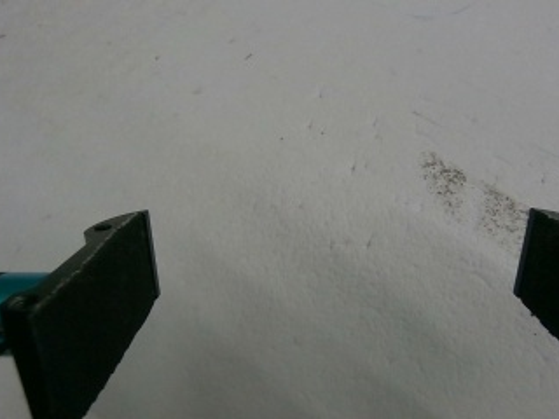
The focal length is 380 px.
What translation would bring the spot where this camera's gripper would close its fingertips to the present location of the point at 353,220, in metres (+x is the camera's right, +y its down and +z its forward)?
(0.015, -0.002, 0.030)

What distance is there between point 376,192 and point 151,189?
0.288 ft

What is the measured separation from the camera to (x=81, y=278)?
0.224 ft

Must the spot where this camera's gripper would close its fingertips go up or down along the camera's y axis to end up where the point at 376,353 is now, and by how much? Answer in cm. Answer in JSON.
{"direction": "down", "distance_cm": 4.0}

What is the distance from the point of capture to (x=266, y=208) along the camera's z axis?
145 mm

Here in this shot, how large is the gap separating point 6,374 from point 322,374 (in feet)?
0.30

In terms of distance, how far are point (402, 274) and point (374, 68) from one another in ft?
0.34

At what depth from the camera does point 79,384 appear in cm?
6.6

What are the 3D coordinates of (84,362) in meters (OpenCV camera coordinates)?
(-0.034, 0.027, 0.068)

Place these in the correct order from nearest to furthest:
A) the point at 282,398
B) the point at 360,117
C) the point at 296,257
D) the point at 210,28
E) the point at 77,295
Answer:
the point at 77,295 → the point at 282,398 → the point at 296,257 → the point at 360,117 → the point at 210,28

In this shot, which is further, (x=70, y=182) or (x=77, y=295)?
(x=70, y=182)

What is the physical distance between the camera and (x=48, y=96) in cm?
17.4

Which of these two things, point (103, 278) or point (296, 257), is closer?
point (103, 278)

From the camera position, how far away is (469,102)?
0.17 metres

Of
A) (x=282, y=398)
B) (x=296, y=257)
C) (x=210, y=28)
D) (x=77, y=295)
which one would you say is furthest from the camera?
(x=210, y=28)

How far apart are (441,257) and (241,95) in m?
0.11

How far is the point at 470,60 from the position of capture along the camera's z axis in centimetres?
18.3

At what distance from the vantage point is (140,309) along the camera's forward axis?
0.09m

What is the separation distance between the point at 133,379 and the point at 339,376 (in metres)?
0.06

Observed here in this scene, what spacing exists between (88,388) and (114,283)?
1.9cm

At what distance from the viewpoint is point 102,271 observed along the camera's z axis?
0.245 ft

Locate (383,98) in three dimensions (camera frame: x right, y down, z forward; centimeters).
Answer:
(4.8, -5.1, 17.2)

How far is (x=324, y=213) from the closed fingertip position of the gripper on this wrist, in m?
0.03

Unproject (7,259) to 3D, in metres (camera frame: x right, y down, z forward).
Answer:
(-0.095, 0.018, 0.137)

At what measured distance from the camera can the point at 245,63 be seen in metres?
0.18

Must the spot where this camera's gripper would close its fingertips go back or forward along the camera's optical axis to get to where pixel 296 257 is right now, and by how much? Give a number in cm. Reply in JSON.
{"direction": "forward", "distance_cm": 2.4}

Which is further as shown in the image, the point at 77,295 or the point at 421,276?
the point at 421,276
